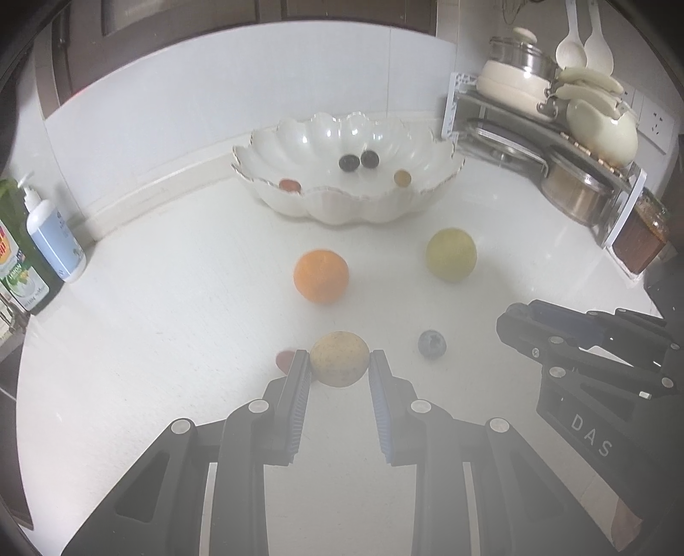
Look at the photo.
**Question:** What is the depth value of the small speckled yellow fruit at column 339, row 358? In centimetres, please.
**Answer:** 11

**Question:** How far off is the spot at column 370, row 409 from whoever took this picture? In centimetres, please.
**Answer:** 16

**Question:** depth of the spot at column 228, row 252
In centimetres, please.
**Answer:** 26

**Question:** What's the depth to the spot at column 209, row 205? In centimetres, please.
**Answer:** 33

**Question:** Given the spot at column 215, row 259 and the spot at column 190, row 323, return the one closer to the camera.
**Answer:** spot at column 190, row 323

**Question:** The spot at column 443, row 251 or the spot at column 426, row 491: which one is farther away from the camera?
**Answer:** spot at column 443, row 251

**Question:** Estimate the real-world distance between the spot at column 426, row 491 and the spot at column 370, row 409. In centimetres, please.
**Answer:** 13

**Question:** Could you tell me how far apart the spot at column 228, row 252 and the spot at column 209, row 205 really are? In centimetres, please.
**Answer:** 12

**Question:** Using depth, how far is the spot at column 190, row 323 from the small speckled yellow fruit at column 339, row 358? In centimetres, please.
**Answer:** 17

